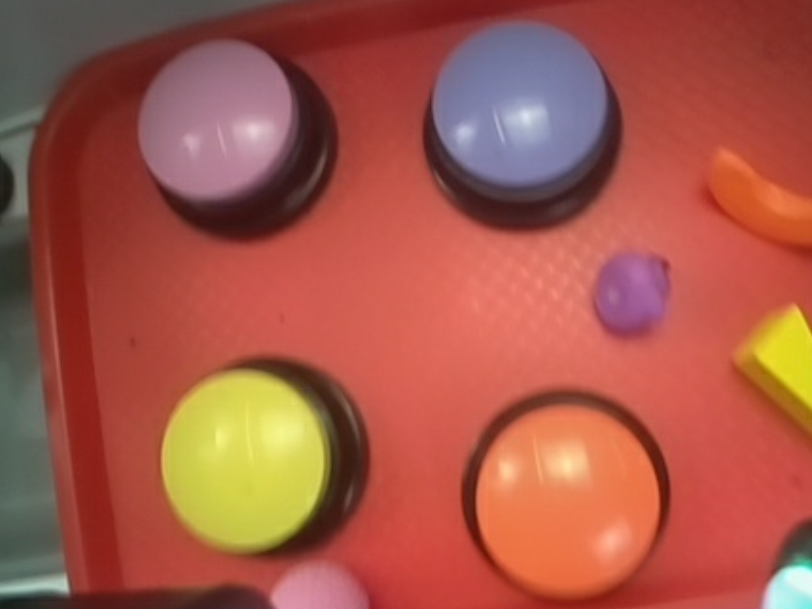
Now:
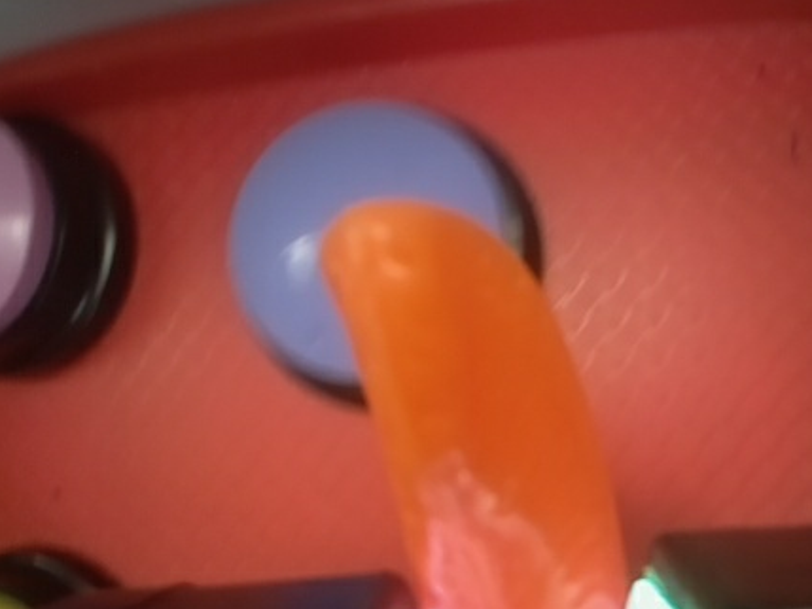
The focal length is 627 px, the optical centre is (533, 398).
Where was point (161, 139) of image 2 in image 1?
[350, 70]
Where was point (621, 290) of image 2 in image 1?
[671, 141]
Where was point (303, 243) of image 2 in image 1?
[486, 110]
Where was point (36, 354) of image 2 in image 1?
[274, 213]
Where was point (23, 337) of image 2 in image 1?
[269, 197]
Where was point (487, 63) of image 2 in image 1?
[569, 10]
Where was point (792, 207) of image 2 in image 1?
[771, 84]
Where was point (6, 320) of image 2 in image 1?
[262, 182]
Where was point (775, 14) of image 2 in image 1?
out of view
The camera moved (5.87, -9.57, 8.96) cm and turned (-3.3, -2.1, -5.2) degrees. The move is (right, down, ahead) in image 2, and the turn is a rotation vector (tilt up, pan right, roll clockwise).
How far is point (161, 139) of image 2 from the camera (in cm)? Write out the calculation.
In image 1: (350, 70)
Lens distortion: too large to triangulate
Depth by eye ≈ 19.3 cm
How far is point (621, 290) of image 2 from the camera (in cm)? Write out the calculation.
In image 1: (671, 141)
Lens distortion: small
Without the rotation = (671, 141) rotated by (3.3, 2.1, 5.2) degrees = (724, 110)
Disparity in y = 110 - 290 = -180 px
Pixels from centre = 110 - 398 = -288 px
Depth = (focal length × move down - pixels from centre × move ahead) / disparity = (627 × (-9.57) - (-288) × 8.96) / (-180) = (-6000.39 - (-2580.48)) / (-180) = -3419.91 / (-180) = 19.0 cm
